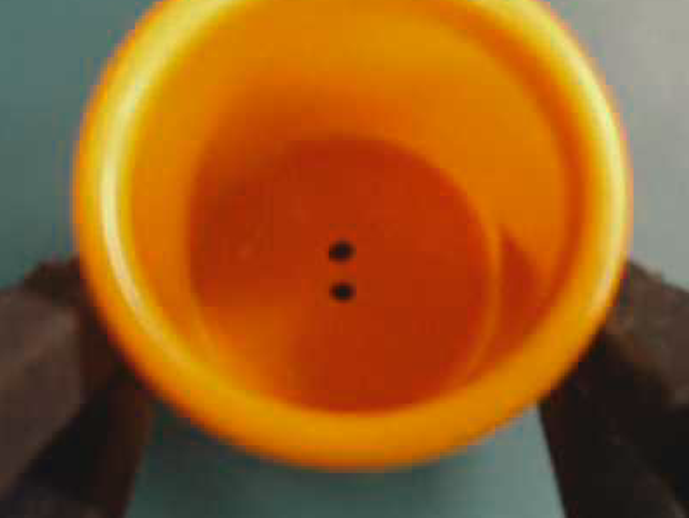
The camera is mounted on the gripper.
Find the distance between the point at (520, 468) and the camera. Reply in plain English.
About 182 millimetres.
Find the distance between the point at (277, 316) and the camera. Reply in plain English.
About 158 millimetres.
Find the distance between the point at (23, 2) and the camera. Reply in plain English.
About 186 millimetres.
Find the distance between the point at (241, 482) and the camera. Reply in plain English.
About 177 millimetres.
Find the distance between the point at (80, 37) and the camera. Reply in plain English.
About 186 millimetres.
Find the distance between the point at (108, 212) and the camera. Reply in plain English.
About 104 millimetres.
the depth at the point at (648, 262)? Reply in plain English.
Roughly 190 millimetres from the viewpoint.
Estimate how far the point at (23, 2) lies from the point at (520, 468) in the physical scene. Reply in plain English.
That's roughly 114 millimetres.
